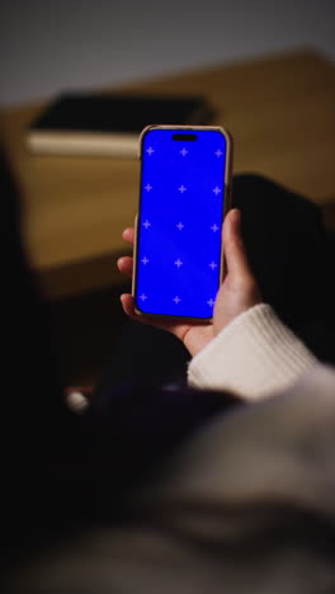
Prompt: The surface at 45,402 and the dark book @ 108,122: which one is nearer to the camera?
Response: the surface at 45,402

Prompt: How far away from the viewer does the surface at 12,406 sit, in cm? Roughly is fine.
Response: 41 cm

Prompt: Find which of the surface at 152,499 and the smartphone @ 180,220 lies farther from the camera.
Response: the smartphone @ 180,220

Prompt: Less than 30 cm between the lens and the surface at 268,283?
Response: no

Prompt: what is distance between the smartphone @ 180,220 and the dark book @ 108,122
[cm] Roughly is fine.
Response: 28 cm

